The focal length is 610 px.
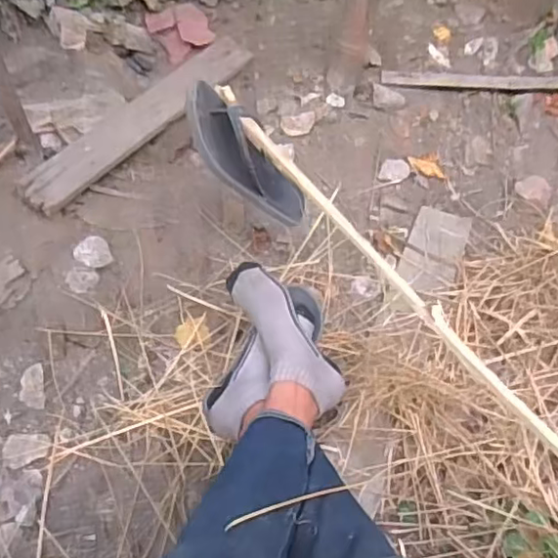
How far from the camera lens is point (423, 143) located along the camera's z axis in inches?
52.55

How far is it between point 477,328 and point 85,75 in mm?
913

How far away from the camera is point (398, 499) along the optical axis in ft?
2.786

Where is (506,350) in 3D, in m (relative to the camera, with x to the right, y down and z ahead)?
(0.379, 0.123, 0.988)

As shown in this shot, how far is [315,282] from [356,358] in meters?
0.170

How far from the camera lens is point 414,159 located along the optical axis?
129.9 centimetres

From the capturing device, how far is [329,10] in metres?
1.486

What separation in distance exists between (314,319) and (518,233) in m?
0.461

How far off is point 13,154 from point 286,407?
768 millimetres

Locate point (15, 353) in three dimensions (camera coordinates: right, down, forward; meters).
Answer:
(-0.428, 0.130, 1.015)

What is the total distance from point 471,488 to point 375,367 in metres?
0.238

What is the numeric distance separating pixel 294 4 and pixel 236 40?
6.64 inches

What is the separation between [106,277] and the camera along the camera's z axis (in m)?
1.094

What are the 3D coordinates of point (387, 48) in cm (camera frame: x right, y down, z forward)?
(24.5, -49.2, 144.3)

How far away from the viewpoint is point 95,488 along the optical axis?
34.75 inches

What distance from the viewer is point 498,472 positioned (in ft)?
2.741

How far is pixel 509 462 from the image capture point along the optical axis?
0.837 meters

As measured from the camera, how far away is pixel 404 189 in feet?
4.141
